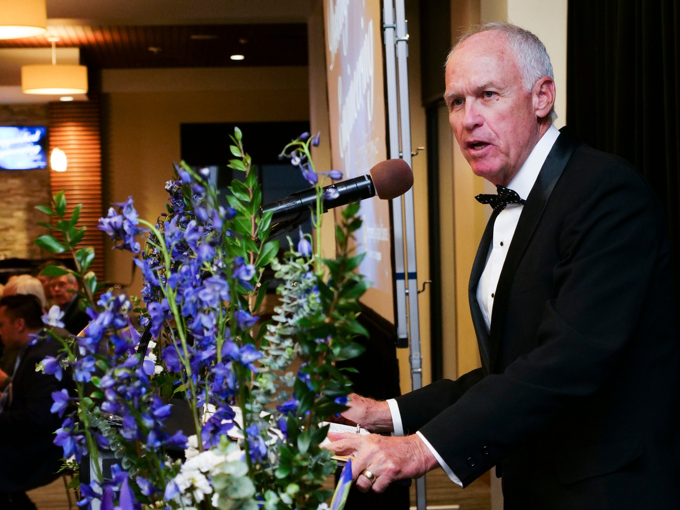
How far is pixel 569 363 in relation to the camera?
124cm

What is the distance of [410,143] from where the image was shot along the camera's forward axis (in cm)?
263

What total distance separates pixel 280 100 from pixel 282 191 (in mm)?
1653

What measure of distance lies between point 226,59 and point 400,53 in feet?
32.4

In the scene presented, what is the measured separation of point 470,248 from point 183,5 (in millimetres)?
4083

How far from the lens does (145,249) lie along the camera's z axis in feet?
3.49

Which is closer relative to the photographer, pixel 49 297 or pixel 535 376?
pixel 535 376

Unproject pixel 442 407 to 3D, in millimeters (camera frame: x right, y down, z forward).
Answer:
(204, 302, 1604)

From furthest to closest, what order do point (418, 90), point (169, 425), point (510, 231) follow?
1. point (418, 90)
2. point (510, 231)
3. point (169, 425)

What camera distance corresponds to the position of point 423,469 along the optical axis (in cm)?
114

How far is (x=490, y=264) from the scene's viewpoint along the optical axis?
1646mm

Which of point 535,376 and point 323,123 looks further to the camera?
point 323,123

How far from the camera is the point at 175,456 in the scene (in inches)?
35.1

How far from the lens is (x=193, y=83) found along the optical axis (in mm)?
12708

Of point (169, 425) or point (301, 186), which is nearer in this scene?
point (169, 425)

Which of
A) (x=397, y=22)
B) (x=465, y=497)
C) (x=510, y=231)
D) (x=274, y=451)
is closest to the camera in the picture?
(x=274, y=451)

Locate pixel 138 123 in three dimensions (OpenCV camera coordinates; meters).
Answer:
(-3.15, -2.05, 12.56)

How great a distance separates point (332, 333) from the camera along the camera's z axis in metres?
0.63

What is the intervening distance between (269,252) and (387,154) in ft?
7.20

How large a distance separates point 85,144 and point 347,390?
470 inches

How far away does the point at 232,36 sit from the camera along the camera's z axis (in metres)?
10.3

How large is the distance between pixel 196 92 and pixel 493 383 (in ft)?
39.7

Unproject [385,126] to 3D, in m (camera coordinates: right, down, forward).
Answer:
(0.17, -0.47, 2.99)
